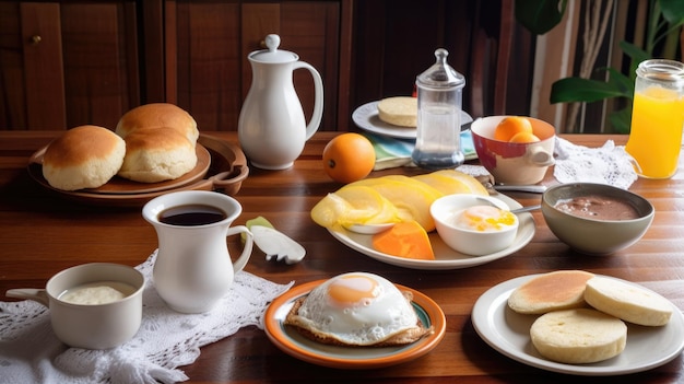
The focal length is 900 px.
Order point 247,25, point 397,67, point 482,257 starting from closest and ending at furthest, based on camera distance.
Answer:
point 482,257 → point 247,25 → point 397,67

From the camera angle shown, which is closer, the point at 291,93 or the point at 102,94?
the point at 291,93

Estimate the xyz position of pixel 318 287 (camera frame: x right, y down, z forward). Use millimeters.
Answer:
(-30, 121, 1140)

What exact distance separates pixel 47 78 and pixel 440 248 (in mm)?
1657

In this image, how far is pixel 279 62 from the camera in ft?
5.45

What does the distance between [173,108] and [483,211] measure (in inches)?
25.9

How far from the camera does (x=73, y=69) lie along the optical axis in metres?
2.63

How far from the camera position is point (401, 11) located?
3.16 m

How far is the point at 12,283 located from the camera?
125 cm

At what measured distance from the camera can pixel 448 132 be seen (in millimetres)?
1775

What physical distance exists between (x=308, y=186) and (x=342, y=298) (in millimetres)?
593

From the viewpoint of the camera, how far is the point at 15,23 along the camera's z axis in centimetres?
256

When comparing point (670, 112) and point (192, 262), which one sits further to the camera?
point (670, 112)

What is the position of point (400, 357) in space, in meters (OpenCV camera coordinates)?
(0.07, 0.19, 1.04)

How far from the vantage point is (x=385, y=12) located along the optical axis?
3141mm

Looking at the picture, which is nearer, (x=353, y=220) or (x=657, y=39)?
(x=353, y=220)

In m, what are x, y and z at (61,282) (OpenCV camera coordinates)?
(-0.34, 0.11, 1.09)

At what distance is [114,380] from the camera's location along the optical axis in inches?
40.6

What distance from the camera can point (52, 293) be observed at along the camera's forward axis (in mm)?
1072

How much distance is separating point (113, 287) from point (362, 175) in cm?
67

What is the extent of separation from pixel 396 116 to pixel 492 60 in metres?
1.14

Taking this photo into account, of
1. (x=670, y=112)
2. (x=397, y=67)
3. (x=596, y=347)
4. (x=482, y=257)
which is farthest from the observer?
(x=397, y=67)

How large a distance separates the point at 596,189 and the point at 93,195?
83cm
